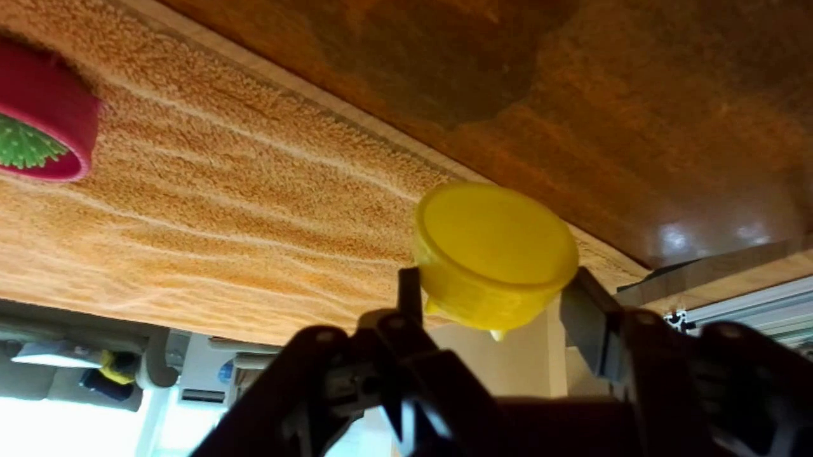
Hey, which is nearer the camera, the green spiky ball at pixel 25,144 or the small yellow cup at pixel 498,242? Format: JSON -> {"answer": "small yellow cup"}
To pick up the small yellow cup at pixel 498,242, how wide is it across in m? Format: JSON -> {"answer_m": 0.051}
